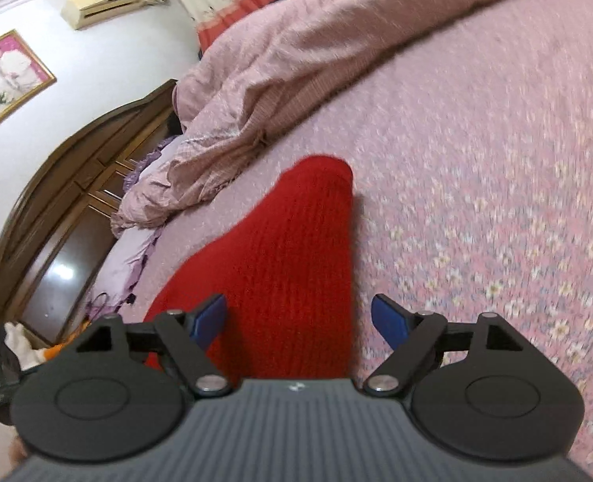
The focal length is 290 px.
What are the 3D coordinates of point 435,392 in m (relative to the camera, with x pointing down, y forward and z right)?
(0.032, 0.051, 0.029)

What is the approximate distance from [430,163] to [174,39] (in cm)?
275.7

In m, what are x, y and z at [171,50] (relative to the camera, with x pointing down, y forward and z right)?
(-1.626, 1.962, -1.081)

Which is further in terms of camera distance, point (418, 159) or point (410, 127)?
point (410, 127)

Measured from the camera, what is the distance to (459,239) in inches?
7.07

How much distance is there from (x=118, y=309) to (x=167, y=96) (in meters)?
1.679

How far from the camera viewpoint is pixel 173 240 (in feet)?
2.390

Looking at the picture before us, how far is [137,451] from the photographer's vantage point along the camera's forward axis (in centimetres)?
3.5

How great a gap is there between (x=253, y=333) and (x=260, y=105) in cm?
52.6

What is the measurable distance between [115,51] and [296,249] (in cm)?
236.8

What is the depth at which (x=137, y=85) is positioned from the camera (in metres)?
1.651

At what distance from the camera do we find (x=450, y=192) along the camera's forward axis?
0.208 m

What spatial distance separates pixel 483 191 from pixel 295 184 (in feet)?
0.485

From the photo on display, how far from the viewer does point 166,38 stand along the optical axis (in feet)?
6.341

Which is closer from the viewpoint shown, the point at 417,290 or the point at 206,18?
the point at 417,290

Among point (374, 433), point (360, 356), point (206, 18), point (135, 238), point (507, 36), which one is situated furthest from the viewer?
point (206, 18)

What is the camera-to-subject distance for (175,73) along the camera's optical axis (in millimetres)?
1944

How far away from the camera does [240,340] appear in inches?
5.49

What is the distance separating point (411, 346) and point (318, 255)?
0.391 feet

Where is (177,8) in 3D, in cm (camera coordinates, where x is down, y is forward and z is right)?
(-227.8, 203.2, -118.7)

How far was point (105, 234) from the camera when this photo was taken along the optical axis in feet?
3.722

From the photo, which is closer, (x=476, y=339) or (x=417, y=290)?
(x=476, y=339)

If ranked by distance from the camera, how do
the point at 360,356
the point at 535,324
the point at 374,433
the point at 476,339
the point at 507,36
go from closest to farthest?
the point at 374,433
the point at 476,339
the point at 535,324
the point at 360,356
the point at 507,36
